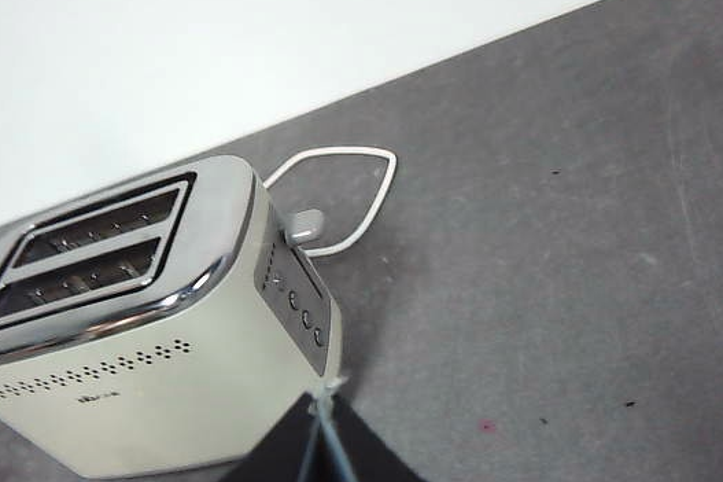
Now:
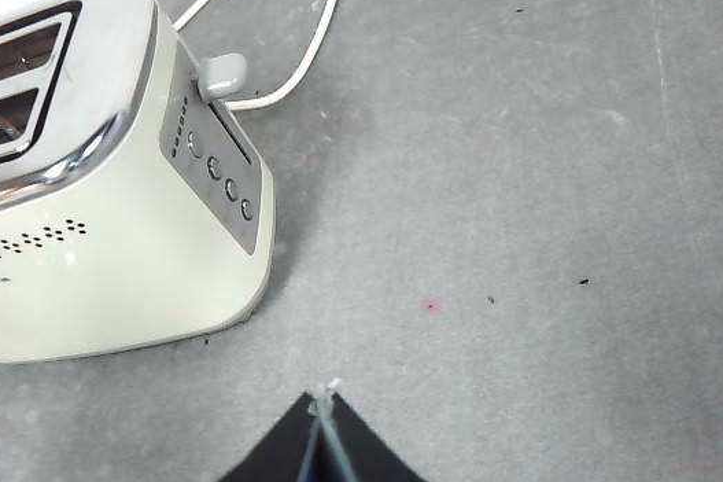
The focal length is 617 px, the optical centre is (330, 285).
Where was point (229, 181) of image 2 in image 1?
[305, 312]
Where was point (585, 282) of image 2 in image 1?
[631, 404]
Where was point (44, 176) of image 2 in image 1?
[160, 305]
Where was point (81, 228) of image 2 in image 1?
[186, 347]
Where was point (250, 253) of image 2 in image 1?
[320, 375]
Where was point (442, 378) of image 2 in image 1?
out of view
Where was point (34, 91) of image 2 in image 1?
[156, 239]
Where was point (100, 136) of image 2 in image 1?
[208, 274]
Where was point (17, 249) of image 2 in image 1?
[130, 365]
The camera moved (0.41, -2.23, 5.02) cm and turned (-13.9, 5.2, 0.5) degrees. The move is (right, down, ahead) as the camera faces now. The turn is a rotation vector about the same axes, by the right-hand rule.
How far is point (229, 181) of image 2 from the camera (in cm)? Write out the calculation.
In image 1: (305, 312)
Lens distortion: small
Corrected for the turn = (305, 312) rotated by (13.9, -5.2, -0.5) degrees = (247, 161)
Parallax in y = 161 - 181 = -20 px
Pixels from centre = 161 - 285 = -124 px
Depth = (focal length · move down - pixels from centre · move ahead) / parallax = (617 · (-2.23) - (-124) · 5.02) / (-20) = (-1375.91 - (-622.48)) / (-20) = -753.43 / (-20) = 37.7 cm
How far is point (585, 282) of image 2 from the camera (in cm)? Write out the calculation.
In image 1: (631, 404)
Lens distortion: small
Corrected for the turn = (631, 404) rotated by (13.9, -5.2, -0.5) degrees = (560, 249)
Parallax in y = 249 - 282 = -33 px
Pixels from centre = 249 - 285 = -36 px
Depth = (focal length · move down - pixels from centre · move ahead) / parallax = (617 · (-2.23) - (-36) · 5.02) / (-33) = (-1375.91 - (-180.72)) / (-33) = -1195.19 / (-33) = 36.2 cm
